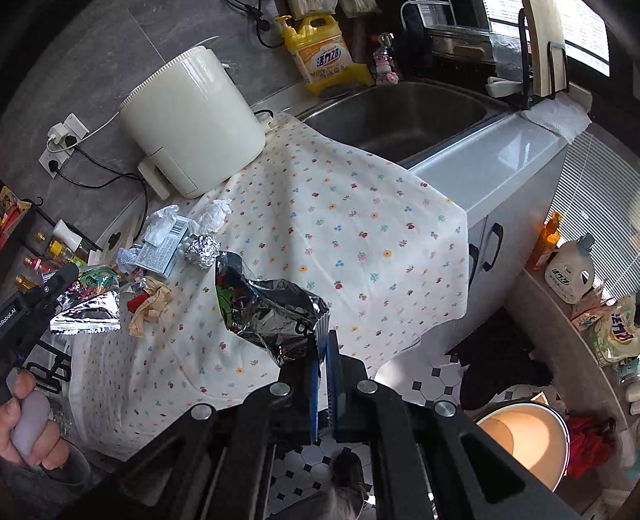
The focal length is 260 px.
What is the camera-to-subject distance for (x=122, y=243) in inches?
18.56

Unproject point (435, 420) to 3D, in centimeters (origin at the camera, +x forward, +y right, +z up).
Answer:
(5.8, 3.4, -4.6)

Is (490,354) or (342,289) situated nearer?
(342,289)

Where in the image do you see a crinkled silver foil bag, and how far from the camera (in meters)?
(268, 308), 0.115 meters

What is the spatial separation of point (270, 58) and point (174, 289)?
59.0 cm

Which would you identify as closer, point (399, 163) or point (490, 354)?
point (399, 163)

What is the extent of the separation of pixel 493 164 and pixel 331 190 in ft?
0.685

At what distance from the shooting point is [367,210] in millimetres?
257

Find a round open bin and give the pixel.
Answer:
(521, 440)

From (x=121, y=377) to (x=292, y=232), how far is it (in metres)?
0.344

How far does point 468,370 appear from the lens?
84.4 centimetres

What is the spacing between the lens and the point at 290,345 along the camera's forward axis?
0.357 ft

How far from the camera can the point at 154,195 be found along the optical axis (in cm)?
57.9

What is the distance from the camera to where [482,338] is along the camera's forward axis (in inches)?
34.30

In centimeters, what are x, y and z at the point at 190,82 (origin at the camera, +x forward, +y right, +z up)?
(28.8, -20.1, 28.2)

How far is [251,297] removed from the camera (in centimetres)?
12.0

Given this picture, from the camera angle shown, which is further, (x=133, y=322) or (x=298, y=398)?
(x=133, y=322)

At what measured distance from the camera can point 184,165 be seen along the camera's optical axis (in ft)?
1.246

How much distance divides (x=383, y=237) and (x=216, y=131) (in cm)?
33.1
